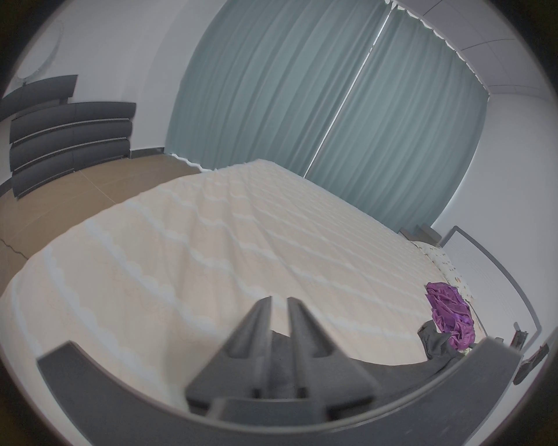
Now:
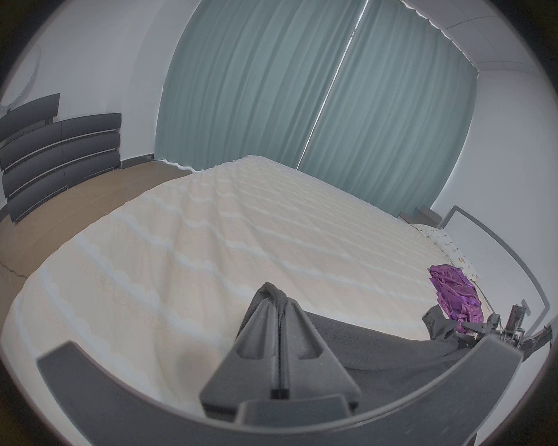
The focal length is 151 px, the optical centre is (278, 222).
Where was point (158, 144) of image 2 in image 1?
[170, 138]
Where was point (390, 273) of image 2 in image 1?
[390, 286]
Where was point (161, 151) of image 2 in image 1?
[171, 145]
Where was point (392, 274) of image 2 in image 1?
[391, 287]
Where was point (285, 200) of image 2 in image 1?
[294, 207]
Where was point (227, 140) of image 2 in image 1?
[238, 142]
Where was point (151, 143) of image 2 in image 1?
[163, 137]
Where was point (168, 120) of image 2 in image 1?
[181, 116]
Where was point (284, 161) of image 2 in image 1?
[292, 167]
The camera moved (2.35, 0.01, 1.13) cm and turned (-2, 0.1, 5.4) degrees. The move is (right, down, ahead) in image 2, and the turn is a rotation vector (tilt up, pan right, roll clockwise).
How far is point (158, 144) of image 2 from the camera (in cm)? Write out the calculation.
Same point in image 1: (170, 138)
Lens distortion: too large to triangulate
Estimated depth ≈ 138.2 cm
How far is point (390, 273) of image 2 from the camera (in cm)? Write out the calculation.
Same point in image 1: (390, 286)
Lens distortion: too large to triangulate
Estimated depth ≈ 33.9 cm
